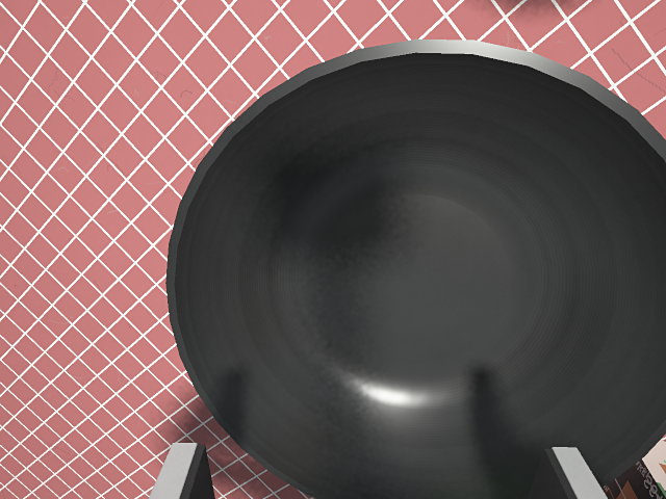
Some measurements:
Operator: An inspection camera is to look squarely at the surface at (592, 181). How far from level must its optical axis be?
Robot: roughly 45 deg
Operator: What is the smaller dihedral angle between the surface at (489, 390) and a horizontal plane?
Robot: roughly 32 deg
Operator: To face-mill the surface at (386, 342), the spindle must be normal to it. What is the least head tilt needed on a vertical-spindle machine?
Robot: roughly 0 deg
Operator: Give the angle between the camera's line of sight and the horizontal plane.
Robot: roughly 68 deg
